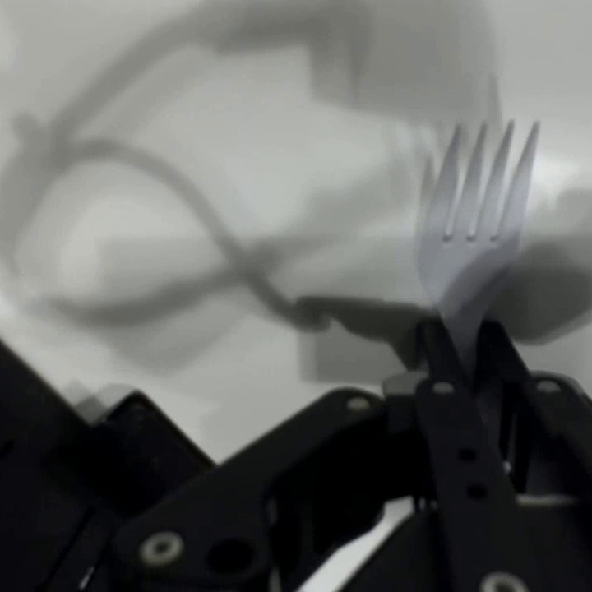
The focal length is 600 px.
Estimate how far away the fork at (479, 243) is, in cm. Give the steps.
Real size ≈ 2.7 cm
Endpoints: (418, 231), (515, 251)
Size in the image = sqrt((515 - 418)^2 + (251 - 231)^2) = 99 px
Depth = focal length * real size / size in the image = 600 * 2.7 / 99 = 16.4 cm
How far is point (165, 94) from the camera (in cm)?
15.3
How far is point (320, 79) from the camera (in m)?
0.149
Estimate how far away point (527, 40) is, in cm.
14.3
